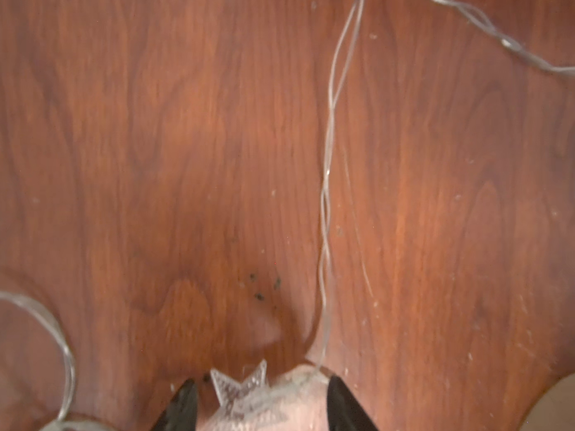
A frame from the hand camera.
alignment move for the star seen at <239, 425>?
1.0 cm left and 2.1 cm down.
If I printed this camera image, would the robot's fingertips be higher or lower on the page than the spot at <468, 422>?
Higher.
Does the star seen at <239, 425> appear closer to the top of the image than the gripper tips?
No.
